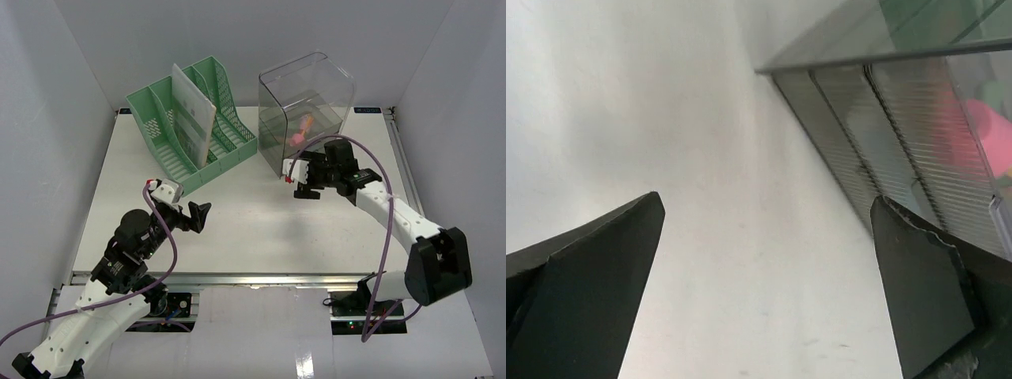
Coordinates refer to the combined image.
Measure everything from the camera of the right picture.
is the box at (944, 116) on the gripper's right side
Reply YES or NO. YES
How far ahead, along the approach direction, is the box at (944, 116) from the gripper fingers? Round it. Something like 0.06 metres.
